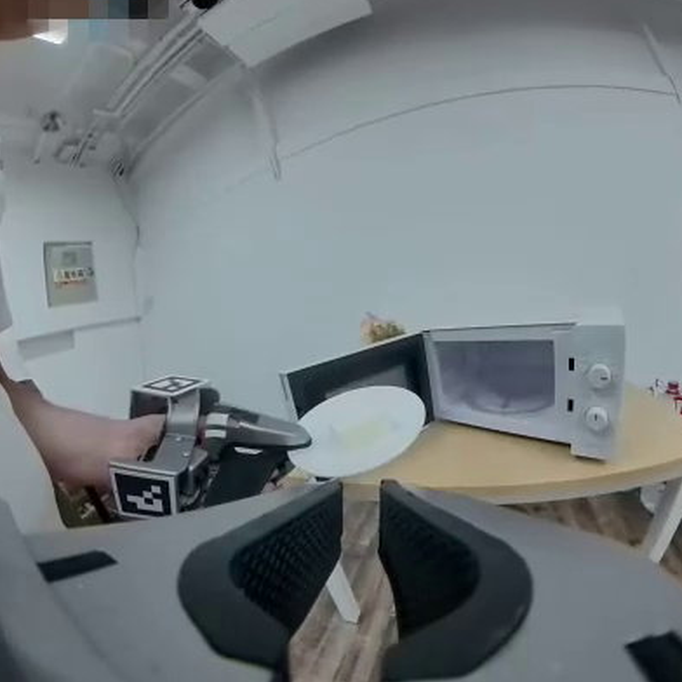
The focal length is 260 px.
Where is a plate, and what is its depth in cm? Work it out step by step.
Position in the image: (357, 430)
Edge pixels: (311, 444), (423, 412)
Size in the image = √((423 − 311)² + (444 − 412)²) = 116 px
Real size ≈ 12.0 cm
Depth = focal length × real size / size in the image = 260 × 12.0 / 116 = 26.9 cm
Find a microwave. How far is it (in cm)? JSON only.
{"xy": [540, 380], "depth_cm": 51.7}
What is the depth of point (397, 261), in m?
1.316
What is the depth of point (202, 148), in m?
1.644
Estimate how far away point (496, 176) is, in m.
1.099
